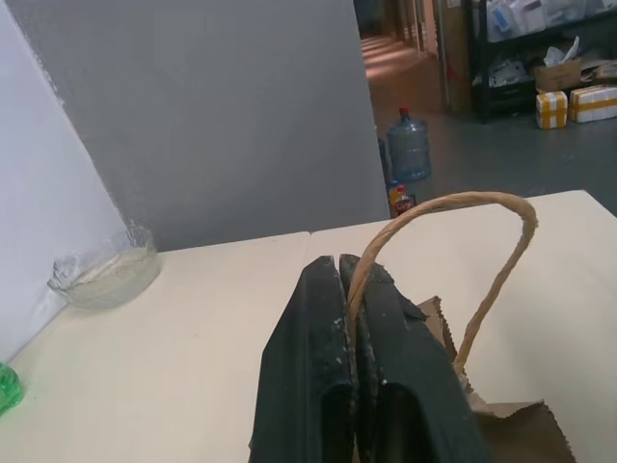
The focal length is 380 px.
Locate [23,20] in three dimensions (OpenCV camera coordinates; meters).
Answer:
(-0.450, -0.339, 0.594)

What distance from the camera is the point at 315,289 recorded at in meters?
0.072

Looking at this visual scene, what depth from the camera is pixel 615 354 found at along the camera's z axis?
297 mm

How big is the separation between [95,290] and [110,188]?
0.255m

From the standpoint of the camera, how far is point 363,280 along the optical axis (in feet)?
0.243

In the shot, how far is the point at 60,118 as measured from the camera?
25.52 inches

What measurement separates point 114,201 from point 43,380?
37.2 centimetres

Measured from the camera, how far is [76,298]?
0.552 m

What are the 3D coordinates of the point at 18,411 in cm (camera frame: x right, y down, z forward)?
(-32.7, 20.0, 42.4)

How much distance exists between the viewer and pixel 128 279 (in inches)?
22.24

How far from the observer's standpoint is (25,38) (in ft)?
1.983

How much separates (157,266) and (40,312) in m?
0.181

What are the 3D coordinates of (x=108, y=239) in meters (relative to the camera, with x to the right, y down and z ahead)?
(-0.359, 0.010, 0.679)

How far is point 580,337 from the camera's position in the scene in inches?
12.51

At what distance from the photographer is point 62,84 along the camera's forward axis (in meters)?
0.639

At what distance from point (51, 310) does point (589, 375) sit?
0.685 m

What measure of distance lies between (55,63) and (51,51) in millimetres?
17

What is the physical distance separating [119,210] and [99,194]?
4.9cm
